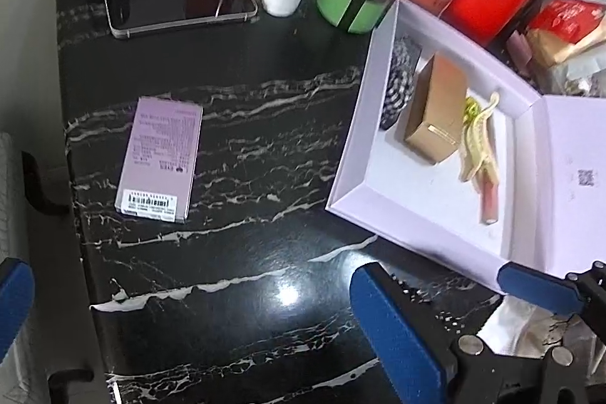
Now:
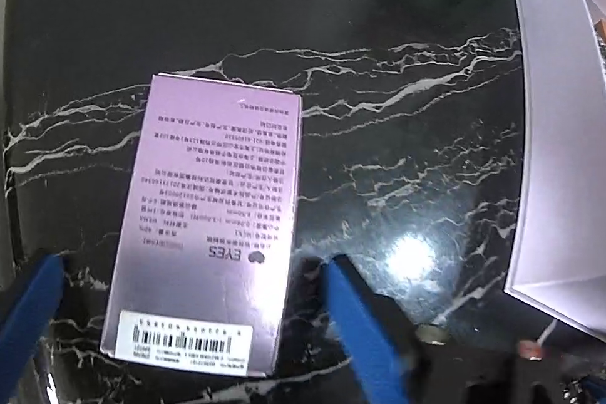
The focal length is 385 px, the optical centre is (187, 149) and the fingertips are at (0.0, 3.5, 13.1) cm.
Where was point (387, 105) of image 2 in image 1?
[252, 113]
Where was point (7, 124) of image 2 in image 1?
[66, 119]
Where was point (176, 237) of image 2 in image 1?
[147, 160]
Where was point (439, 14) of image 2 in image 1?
[298, 63]
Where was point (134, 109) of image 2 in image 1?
[130, 113]
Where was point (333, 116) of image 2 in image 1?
[222, 118]
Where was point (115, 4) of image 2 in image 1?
[119, 62]
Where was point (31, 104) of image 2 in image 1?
[80, 111]
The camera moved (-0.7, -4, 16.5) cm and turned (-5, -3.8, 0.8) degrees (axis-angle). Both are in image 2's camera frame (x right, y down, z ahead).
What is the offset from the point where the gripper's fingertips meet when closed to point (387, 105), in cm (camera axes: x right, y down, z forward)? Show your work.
Same point in image 1: (252, 113)
Lens distortion: too large to triangulate
Depth ~ 14.0 cm
Right of the camera ~ 8.1 cm
Down from the camera ~ -1.8 cm
From the fingertips = (right, down, depth) - fingertips = (8.1, -1.8, 14.0) - (0.0, 3.5, 13.1) = (8.1, -5.3, 0.9) cm
Would the fingertips close on that exact spot? no
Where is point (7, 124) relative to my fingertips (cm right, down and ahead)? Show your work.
Same point in image 1: (66, 119)
Lens distortion: too large to triangulate
Depth ~ 13.8 cm
Right of the camera ~ -7.0 cm
Down from the camera ~ -1.0 cm
From the fingertips = (right, down, depth) - fingertips = (-7.0, -1.0, 13.8) - (0.0, 3.5, 13.1) = (-7.0, -4.5, 0.7) cm
Would the fingertips close on that exact spot? no
